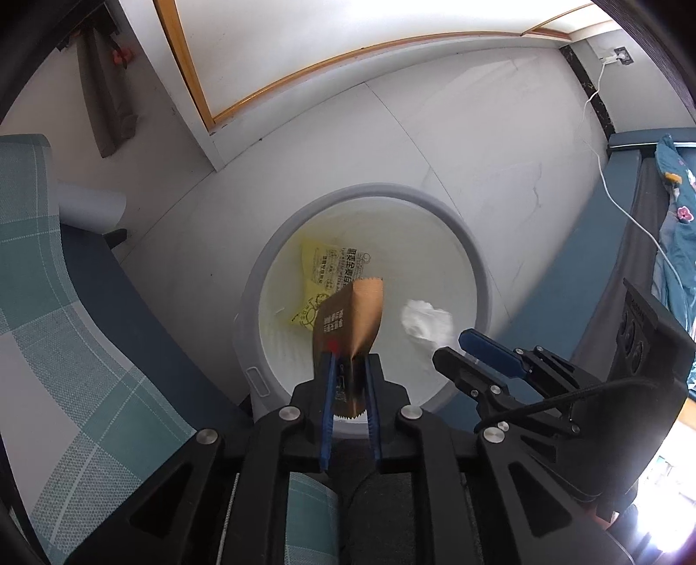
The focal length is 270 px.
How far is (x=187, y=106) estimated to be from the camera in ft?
0.48

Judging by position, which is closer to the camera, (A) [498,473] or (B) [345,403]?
(A) [498,473]

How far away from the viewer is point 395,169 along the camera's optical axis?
1.291ft

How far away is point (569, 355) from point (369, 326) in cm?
44.7

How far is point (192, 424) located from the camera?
17.4 centimetres

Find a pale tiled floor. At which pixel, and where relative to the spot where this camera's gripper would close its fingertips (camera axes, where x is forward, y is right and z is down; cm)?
[435, 144], offset (27.6, 15.8, -30.8)

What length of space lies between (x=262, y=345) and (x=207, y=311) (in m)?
0.24

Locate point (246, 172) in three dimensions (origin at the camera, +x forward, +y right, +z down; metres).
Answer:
(0.333, -0.143, -0.176)

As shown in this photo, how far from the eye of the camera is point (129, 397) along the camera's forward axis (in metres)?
0.12

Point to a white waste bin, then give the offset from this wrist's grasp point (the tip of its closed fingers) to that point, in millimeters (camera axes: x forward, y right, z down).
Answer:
[260,373], offset (33, -56, 16)

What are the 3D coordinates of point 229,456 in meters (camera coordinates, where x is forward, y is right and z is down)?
(0.062, -0.034, 0.046)

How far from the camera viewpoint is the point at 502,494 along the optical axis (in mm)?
41

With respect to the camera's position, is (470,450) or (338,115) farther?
(338,115)

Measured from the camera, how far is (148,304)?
0.32m

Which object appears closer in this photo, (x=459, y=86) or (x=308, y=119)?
(x=308, y=119)

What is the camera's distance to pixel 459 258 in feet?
0.68

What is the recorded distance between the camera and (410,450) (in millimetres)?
65

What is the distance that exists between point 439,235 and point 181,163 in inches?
14.19

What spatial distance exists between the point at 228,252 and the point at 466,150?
1.525 ft

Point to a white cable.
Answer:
(604,183)
